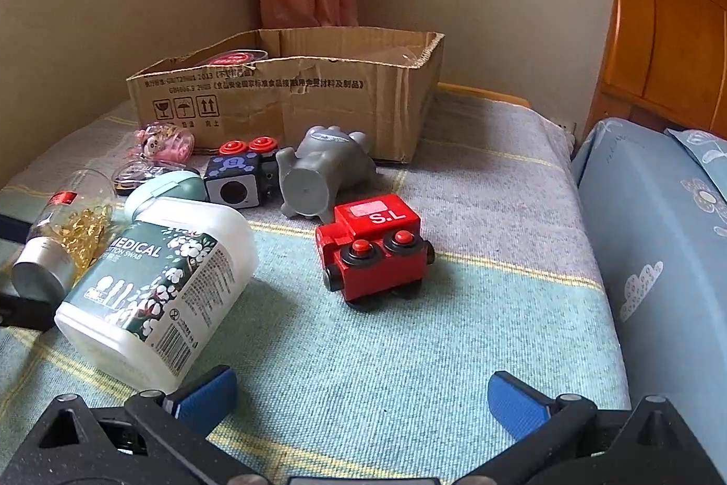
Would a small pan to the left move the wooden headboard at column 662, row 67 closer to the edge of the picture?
yes

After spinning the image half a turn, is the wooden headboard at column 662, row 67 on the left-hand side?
yes

